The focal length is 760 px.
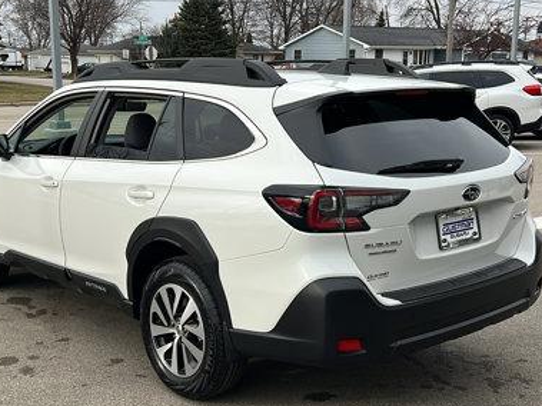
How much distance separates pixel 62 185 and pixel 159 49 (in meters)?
62.1

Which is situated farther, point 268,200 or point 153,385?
point 153,385

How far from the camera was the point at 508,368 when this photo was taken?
14.5 feet

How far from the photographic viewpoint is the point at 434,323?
354 centimetres

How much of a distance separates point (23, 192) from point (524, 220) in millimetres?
3148

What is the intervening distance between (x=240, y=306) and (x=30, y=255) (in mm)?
2131

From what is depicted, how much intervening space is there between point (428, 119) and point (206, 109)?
1143mm

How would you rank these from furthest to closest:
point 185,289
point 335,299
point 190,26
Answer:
point 190,26
point 185,289
point 335,299

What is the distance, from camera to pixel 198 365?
3.84m

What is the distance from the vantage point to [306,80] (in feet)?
12.8

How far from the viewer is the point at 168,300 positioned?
156 inches

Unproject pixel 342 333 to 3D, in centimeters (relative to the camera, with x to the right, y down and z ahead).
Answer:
(31, 56, 328)

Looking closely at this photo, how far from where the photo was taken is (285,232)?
3.32 metres

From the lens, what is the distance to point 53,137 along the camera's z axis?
204 inches

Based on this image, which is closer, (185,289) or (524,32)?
(185,289)

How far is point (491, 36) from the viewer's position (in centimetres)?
6635

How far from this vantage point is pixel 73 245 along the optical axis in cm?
461

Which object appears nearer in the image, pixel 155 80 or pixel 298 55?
pixel 155 80

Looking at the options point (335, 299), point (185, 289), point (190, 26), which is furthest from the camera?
point (190, 26)

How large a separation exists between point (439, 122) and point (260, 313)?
4.67ft

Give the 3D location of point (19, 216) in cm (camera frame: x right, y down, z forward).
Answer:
(-170, 9, 511)

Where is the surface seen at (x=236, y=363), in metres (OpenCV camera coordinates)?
(-0.17, 0.79, 3.71)

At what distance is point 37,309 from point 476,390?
10.2ft
